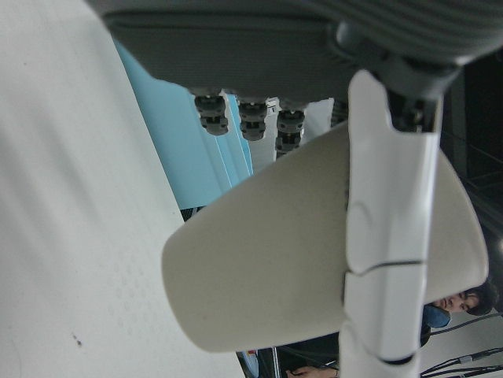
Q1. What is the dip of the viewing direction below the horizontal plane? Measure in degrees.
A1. 5

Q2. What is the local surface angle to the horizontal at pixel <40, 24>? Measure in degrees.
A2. 0

